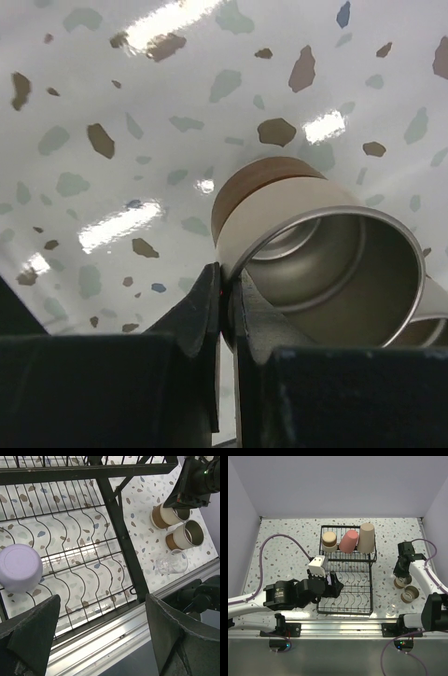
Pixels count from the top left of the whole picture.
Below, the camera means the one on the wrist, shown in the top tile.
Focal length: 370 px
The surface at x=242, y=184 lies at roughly 0.171 m from the camera.
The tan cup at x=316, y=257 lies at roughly 0.188 m from the camera.
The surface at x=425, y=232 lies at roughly 0.233 m from the camera.
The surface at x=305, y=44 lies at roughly 0.187 m from the camera.
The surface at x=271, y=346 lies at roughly 0.071 m from the camera.
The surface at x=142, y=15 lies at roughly 0.181 m from the camera.
